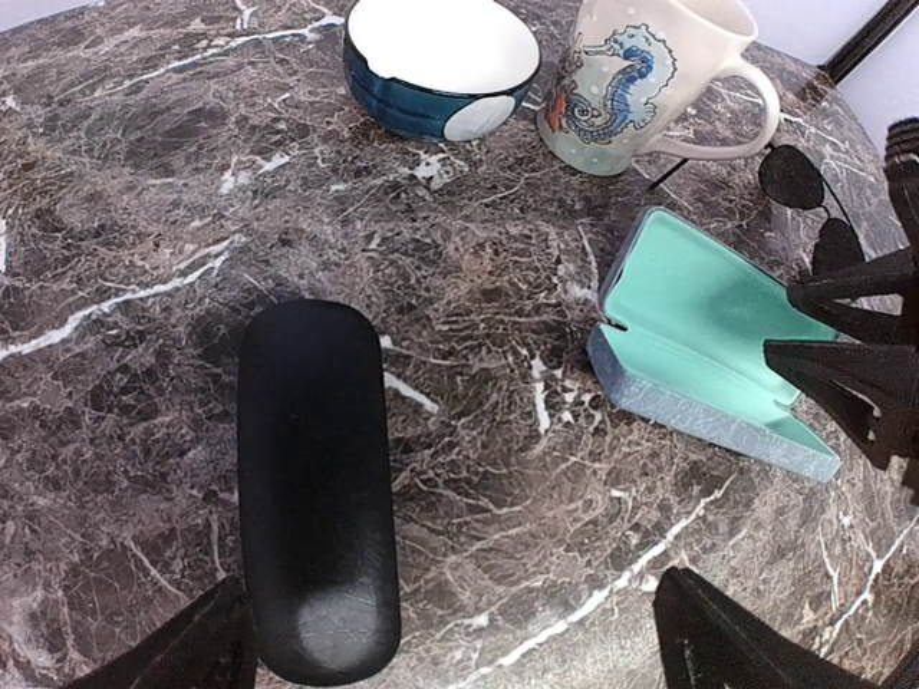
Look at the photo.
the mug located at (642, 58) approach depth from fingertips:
19 cm
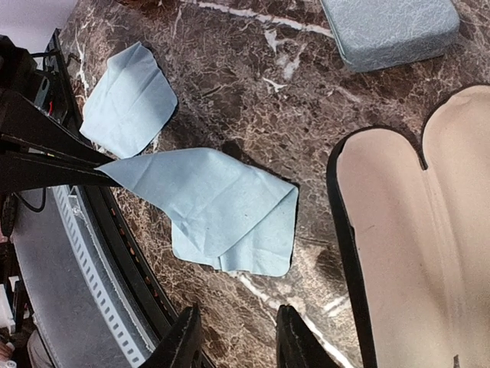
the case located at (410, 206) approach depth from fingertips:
3 cm
